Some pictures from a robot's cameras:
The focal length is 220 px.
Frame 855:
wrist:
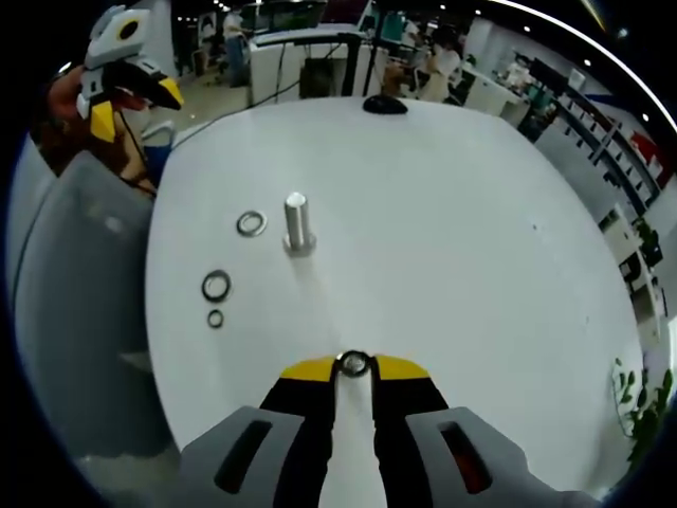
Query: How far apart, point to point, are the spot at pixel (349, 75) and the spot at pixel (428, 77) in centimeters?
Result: 150.2 centimetres
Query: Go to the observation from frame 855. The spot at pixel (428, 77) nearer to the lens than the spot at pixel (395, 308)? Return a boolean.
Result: false
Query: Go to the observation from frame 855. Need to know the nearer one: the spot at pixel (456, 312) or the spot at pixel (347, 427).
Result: the spot at pixel (347, 427)
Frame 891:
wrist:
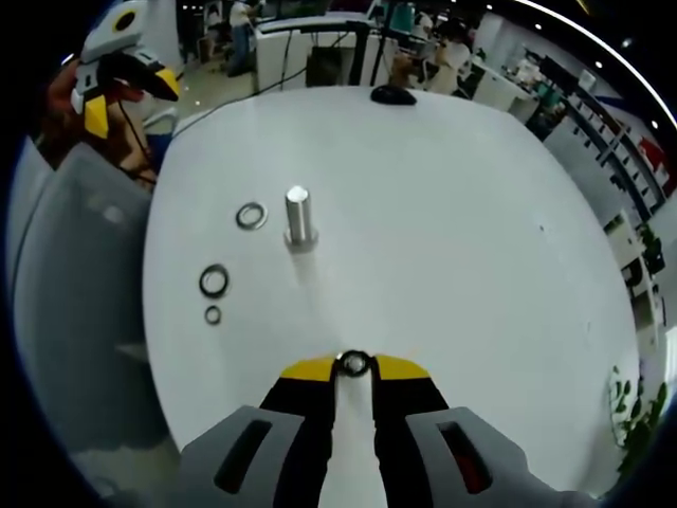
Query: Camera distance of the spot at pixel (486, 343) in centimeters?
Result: 19.2 centimetres
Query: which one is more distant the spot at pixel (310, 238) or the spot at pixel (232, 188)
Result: the spot at pixel (232, 188)
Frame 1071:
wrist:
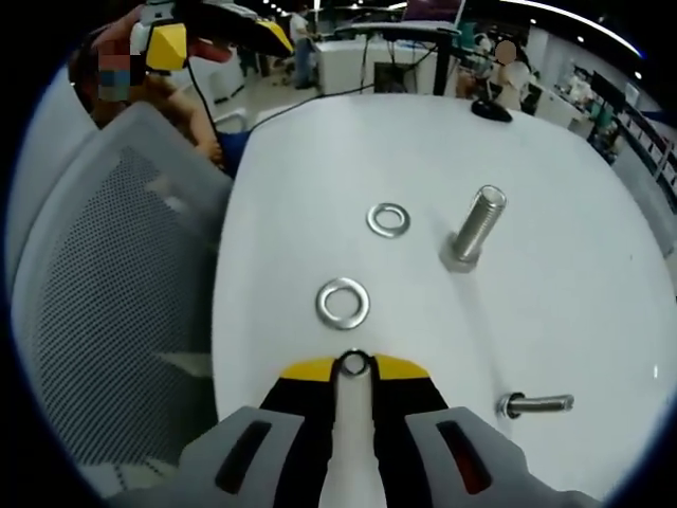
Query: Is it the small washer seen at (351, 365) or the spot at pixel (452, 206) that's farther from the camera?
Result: the spot at pixel (452, 206)
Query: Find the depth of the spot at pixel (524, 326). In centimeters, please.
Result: 12.5 centimetres
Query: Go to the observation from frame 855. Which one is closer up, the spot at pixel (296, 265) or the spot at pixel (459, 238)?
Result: the spot at pixel (296, 265)
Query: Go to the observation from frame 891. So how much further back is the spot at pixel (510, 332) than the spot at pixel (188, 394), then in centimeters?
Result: 6.3 centimetres
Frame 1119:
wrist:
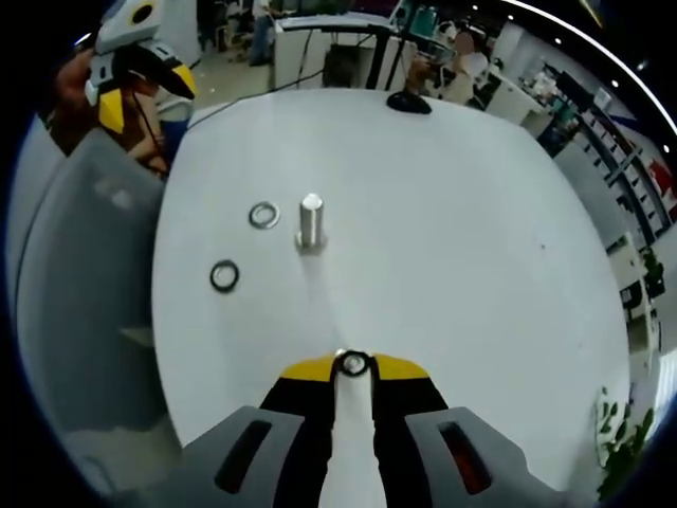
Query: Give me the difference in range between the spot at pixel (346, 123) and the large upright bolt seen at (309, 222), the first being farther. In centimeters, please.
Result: 15.9 centimetres
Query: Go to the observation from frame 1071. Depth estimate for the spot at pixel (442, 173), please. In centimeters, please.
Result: 21.8 centimetres
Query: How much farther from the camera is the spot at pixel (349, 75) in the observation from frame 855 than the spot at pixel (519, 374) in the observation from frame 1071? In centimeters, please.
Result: 47.8 centimetres
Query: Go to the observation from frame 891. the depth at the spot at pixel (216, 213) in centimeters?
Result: 22.4 centimetres
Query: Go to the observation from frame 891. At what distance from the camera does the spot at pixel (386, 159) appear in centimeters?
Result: 29.7 centimetres
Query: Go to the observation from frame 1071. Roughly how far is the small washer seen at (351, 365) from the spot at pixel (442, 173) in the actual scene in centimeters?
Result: 21.0 centimetres
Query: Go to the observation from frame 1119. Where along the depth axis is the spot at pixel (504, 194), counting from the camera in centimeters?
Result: 33.7 centimetres
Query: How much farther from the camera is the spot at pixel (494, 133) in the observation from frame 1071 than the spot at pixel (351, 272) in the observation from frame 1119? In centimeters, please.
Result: 6.0 centimetres
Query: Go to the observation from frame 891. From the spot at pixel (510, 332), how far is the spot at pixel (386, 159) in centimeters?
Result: 28.2 centimetres
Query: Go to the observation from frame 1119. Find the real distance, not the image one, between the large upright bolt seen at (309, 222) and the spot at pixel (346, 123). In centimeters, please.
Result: 26.3 centimetres
